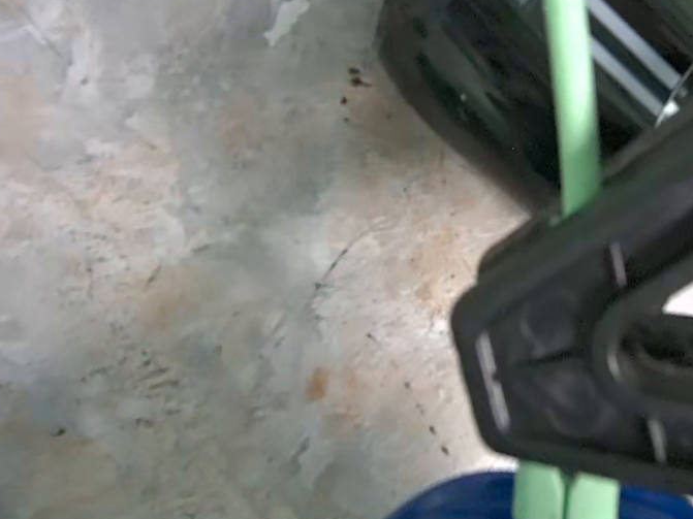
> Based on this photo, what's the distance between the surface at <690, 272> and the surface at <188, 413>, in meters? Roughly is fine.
0.10 metres
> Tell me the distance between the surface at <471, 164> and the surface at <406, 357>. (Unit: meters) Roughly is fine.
0.04 metres
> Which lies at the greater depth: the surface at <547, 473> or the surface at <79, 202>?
The surface at <79, 202>
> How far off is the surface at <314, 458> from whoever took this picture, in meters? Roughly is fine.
0.14 metres
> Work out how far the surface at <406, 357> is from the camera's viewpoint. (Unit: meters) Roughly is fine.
0.14 metres
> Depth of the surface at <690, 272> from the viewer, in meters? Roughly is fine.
0.06 metres
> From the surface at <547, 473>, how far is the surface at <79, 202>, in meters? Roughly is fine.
0.09 metres
